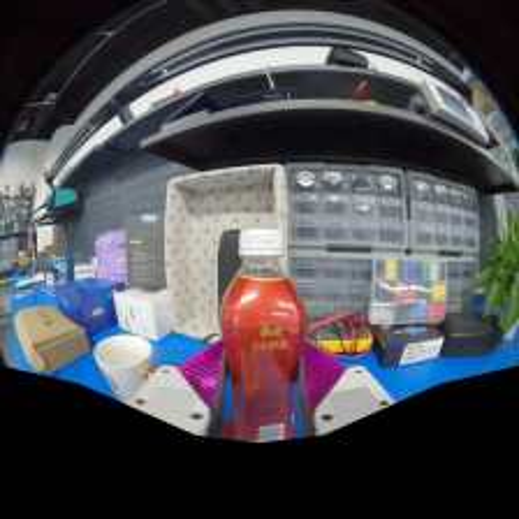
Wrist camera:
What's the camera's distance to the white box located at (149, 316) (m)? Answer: 0.372 m
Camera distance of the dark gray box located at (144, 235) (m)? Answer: 0.459 m
